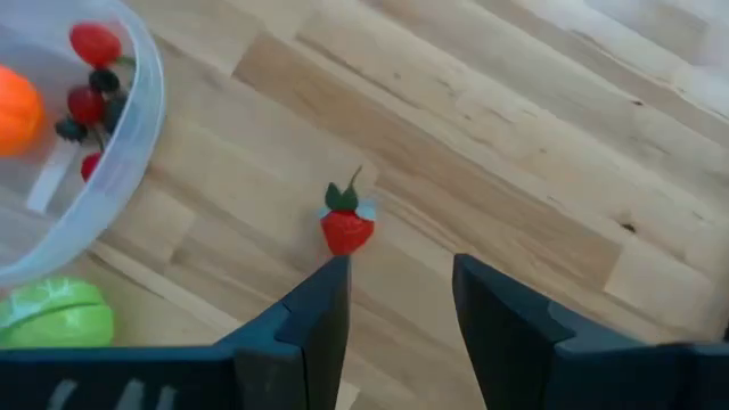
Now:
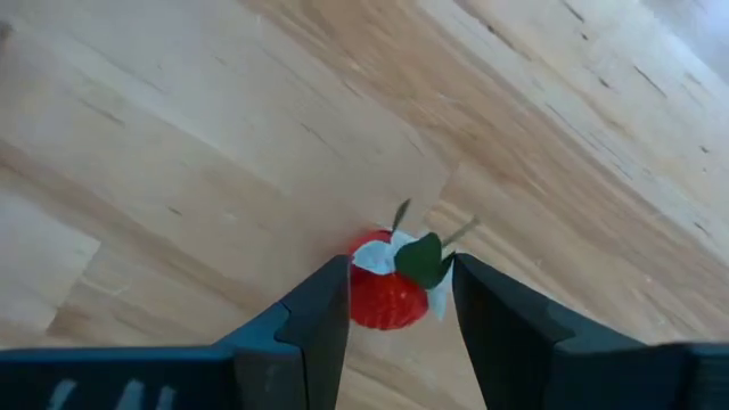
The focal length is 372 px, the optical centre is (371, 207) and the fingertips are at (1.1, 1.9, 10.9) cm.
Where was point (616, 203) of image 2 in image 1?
[490, 185]
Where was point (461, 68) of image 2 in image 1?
[382, 117]
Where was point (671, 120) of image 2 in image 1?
[517, 135]
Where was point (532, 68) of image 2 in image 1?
[422, 113]
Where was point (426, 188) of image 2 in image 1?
[366, 179]
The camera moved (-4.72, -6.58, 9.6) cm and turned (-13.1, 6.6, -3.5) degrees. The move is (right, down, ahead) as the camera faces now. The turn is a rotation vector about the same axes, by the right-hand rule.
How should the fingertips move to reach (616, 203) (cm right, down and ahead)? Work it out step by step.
Match in image 1: (490, 185)
Lens distortion: small
Without the rotation = (490, 185) rotated by (13.1, -6.6, 3.5) degrees = (451, 105)
Shift in x = 451 - 616 = -165 px
Pixels from centre = 451 - 371 = 80 px
Depth = (focal length * move right - pixels from centre * move ahead) / shift = (372 * (-4.72) - 80 * 9.6) / (-165) = (-1755.84 - 768) / (-165) = -2523.84 / (-165) = 15.3 cm
Right of the camera = (x - centre x) * depth / focal length = (616 - 371) * 15.3 / 372 = 10.1 cm
Down from the camera = (y - centre y) * depth / focal length = (203 - 207) * 15.3 / 372 = -0.2 cm
From the fingertips = (right, down, depth) - fingertips = (10.1, -0.2, 15.3) - (1.1, 1.9, 10.9) = (9.0, -2.1, 4.4) cm
Between the fingers? no
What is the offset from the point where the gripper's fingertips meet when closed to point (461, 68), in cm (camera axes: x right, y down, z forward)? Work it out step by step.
Match in image 1: (382, 117)
Lens distortion: small
Without the rotation = (382, 117) rotated by (13.1, -6.6, 3.5) degrees = (347, 19)
Shift in x = 347 - 461 = -114 px
Pixels from centre = 347 - 371 = -24 px
Depth = (focal length * move right - pixels from centre * move ahead) / shift = (372 * (-4.72) - (-24) * 9.6) / (-114) = (-1755.84 - (-230.4)) / (-114) = -1525.44 / (-114) = 13.4 cm
Right of the camera = (x - centre x) * depth / focal length = (461 - 371) * 13.4 / 372 = 3.2 cm
Down from the camera = (y - centre y) * depth / focal length = (68 - 207) * 13.4 / 372 = -5.0 cm
From the fingertips = (right, down, depth) - fingertips = (3.2, -5.0, 13.4) - (1.1, 1.9, 10.9) = (2.1, -6.9, 2.5) cm
Between the fingers? no
